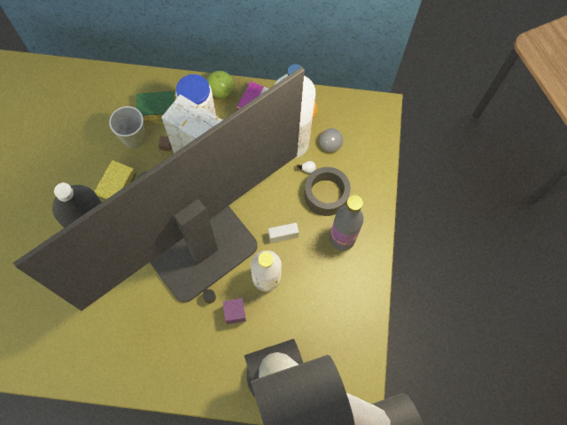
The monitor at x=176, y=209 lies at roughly 114 cm from the camera.
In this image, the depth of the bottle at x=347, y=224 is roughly 127 cm.
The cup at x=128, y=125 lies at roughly 150 cm from the camera.
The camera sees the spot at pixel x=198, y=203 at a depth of 116 cm.
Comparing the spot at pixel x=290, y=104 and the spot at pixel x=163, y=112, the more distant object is the spot at pixel x=163, y=112.
